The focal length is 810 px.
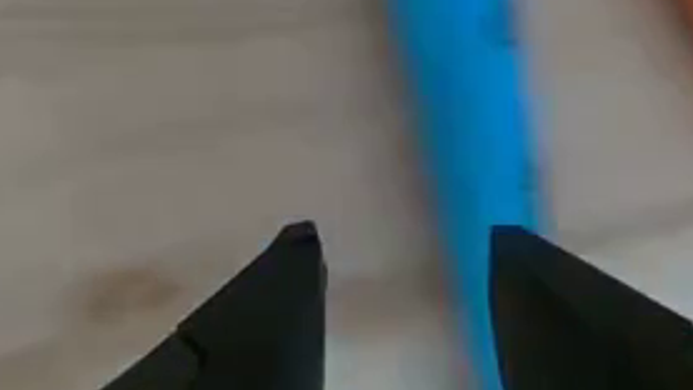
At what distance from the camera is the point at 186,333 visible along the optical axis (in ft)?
0.250

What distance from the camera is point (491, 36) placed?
0.117 metres

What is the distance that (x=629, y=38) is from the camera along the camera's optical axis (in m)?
0.138

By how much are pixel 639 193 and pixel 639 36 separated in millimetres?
31

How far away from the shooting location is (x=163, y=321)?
14.4cm

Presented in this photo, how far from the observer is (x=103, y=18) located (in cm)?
11.9

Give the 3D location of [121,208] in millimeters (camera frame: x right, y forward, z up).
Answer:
(-37, 133, -2)

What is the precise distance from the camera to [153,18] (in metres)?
0.121

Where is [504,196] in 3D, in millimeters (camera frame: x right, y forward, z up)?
(25, 130, 0)

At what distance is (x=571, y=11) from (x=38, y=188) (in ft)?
0.300

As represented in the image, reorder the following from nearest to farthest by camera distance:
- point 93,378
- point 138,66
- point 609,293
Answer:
1. point 609,293
2. point 138,66
3. point 93,378

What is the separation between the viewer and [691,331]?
0.077 metres

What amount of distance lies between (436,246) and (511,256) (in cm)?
5.1

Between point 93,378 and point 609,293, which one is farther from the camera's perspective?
point 93,378

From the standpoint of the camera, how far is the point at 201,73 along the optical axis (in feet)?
0.412

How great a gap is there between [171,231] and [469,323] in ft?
0.190

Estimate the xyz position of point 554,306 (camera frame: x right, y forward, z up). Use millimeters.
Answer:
(21, 84, -11)

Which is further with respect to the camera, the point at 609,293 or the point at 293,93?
the point at 293,93

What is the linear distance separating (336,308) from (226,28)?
56 mm

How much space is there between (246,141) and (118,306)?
0.037m

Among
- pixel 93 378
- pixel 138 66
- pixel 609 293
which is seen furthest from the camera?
pixel 93 378

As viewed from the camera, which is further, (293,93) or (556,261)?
(293,93)

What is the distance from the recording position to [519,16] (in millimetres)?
131
